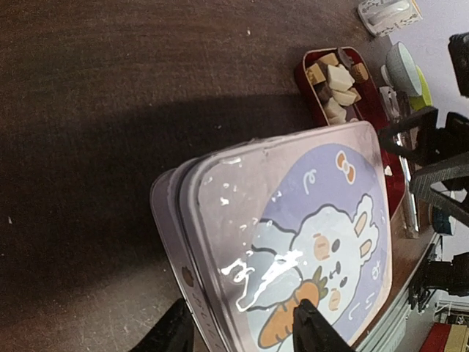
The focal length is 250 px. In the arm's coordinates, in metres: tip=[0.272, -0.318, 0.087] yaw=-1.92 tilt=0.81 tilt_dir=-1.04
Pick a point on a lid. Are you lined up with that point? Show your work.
Lid: at (286, 214)
Spot straight below the gripper: (228, 303)
Gap right in the picture ≈ 0.030 m
Gap up in the picture ≈ 0.042 m
Picture right, in the arm's axes = (cos(yaw), sin(yaw)) = (cos(-1.92), sin(-1.92)) = (-0.342, -0.940)
Picture up, in the arm's axes = (-sin(yaw), cos(yaw)) = (0.940, -0.342)
Move = gap right × picture right + gap up × picture up = 0.030 × (-0.342, -0.940) + 0.042 × (0.940, -0.342) = (0.029, -0.043) m
New position = tip + move = (0.272, -0.318) + (0.029, -0.043) = (0.301, -0.361) m
Distance to move = √(0.029² + (-0.043)²) = 0.052 m
Lined up (within 0.02 m)? 0.052 ≥ 0.02, so no
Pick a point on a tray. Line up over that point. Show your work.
Tray: at (368, 109)
Spot straight below the gripper: (228, 303)
Gap right in the picture ≈ 0.265 m
Gap up in the picture ≈ 0.200 m
Picture right, in the arm's axes = (cos(yaw), sin(yaw)) = (cos(-1.92), sin(-1.92)) = (-0.342, -0.940)
Picture up, in the arm's axes = (-sin(yaw), cos(yaw)) = (0.940, -0.342)
Move = gap right × picture right + gap up × picture up = 0.265 × (-0.342, -0.940) + 0.200 × (0.940, -0.342) = (0.097, -0.318) m
New position = tip + move = (0.272, -0.318) + (0.097, -0.318) = (0.369, -0.636) m
Distance to move = √(0.097² + (-0.318)²) = 0.332 m
Lined up before moving (within 0.02 m)? 0.332 ≥ 0.02, so no
